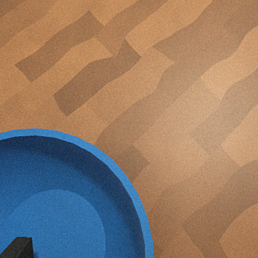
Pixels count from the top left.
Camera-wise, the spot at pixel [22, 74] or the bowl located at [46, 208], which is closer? The bowl located at [46, 208].
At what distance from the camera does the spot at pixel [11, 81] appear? 0.150 m.
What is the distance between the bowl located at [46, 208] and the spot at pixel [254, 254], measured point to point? 0.103 m.
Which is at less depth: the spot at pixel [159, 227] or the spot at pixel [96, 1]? The spot at pixel [159, 227].
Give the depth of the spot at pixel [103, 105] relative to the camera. 0.140 m.
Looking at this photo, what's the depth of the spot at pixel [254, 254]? 0.110 m.
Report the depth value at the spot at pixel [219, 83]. 0.135 m.
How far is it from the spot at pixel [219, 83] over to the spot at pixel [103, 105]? 0.066 m.
